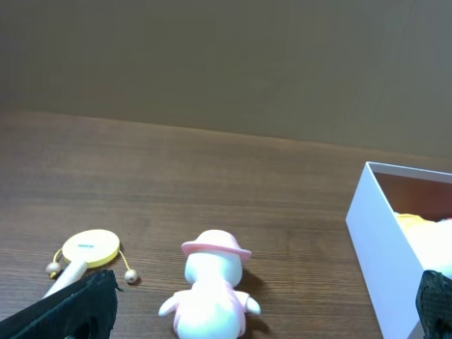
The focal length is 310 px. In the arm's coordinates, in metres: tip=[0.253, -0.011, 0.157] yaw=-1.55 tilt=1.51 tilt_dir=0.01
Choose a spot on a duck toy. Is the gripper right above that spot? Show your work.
Duck toy: at (212, 296)
Spot straight below the gripper: below the picture
Offset right in the picture ≈ -0.023 m
Offset up in the picture ≈ 0.098 m
Picture right, in the arm's axes = (cos(yaw), sin(yaw)) = (cos(-1.55), sin(-1.55)) = (0.021, -1.000)
Picture up, in the arm's axes = (-sin(yaw), cos(yaw)) = (1.000, 0.021)
Move = offset right × picture right + offset up × picture up = -0.023 × (0.021, -1.000) + 0.098 × (1.000, 0.021) = (0.098, 0.025) m
Target = tip + move = (0.253, -0.011) + (0.098, 0.025) = (0.351, 0.014) m
Length of the move = √(0.098² + 0.025²) = 0.101 m
Lined up (within 0.02 m)? 0.101 ≥ 0.02, so no
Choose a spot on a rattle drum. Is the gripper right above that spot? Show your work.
Rattle drum: at (90, 248)
Spot straight below the gripper: below the picture
Offset right in the picture ≈ -0.151 m
Offset up in the picture ≈ 0.163 m
Picture right, in the arm's axes = (cos(yaw), sin(yaw)) = (cos(-1.55), sin(-1.55)) = (0.021, -1.000)
Picture up, in the arm's axes = (-sin(yaw), cos(yaw)) = (1.000, 0.021)
Move = offset right × picture right + offset up × picture up = -0.151 × (0.021, -1.000) + 0.163 × (1.000, 0.021) = (0.160, 0.154) m
Target = tip + move = (0.253, -0.011) + (0.160, 0.154) = (0.413, 0.143) m
Length of the move = √(0.160² + 0.154²) = 0.222 m
Lined up (within 0.02 m)? 0.222 ≥ 0.02, so no
